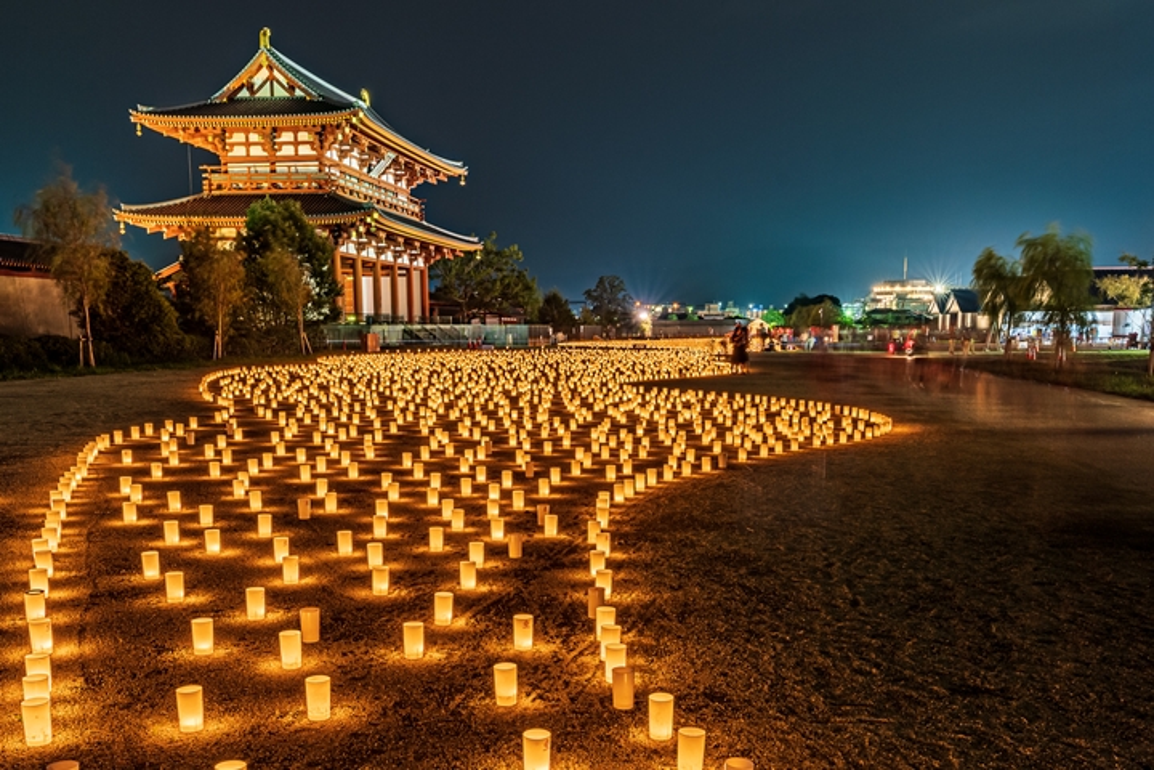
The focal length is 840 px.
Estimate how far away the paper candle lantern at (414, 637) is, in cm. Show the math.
Edge pixels: (413, 621), (414, 659)
True span: about 17.9 cm
Apparent span = sqrt((414 - 413)^2 + (659 - 621)^2) = 38 px
Distance = focal length * true span / apparent span = 840 * 17.9 / 38 = 395.7 cm
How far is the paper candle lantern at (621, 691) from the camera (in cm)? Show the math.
Edge pixels: (623, 666), (622, 711)
True span: about 18.3 cm
Apparent span = sqrt((623 - 622)^2 + (711 - 666)^2) = 45 px
Distance = focal length * true span / apparent span = 840 * 18.3 / 45 = 341.6 cm
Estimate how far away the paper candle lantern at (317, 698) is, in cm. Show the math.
Edge pixels: (317, 675), (317, 721)
True span: about 18.4 cm
Apparent span = 721 - 675 = 46 px
Distance = focal length * true span / apparent span = 840 * 18.4 / 46 = 336.0 cm
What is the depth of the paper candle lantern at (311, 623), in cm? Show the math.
Edge pixels: (310, 606), (310, 643)
True span: about 18.2 cm
Apparent span = 643 - 606 = 37 px
Distance = focal length * true span / apparent span = 840 * 18.2 / 37 = 413.2 cm
